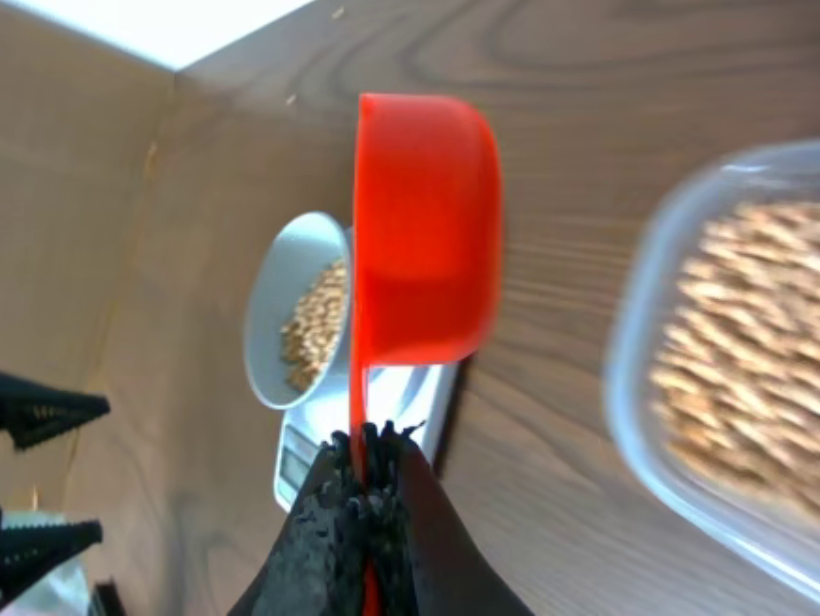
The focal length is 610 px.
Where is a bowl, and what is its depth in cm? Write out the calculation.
Position in the image: (310, 243)
Edge pixels: (294, 407), (300, 217)
Size in the image = √((300 - 294)² + (407 - 217)²) = 190 px
Real size ≈ 11.9 cm
Depth = focal length × real size / size in the image = 610 × 11.9 / 190 = 38.2 cm
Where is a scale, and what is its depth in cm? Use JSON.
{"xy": [410, 391], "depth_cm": 34.9}
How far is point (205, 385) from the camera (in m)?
0.662
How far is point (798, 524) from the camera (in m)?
0.167
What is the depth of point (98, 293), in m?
1.051
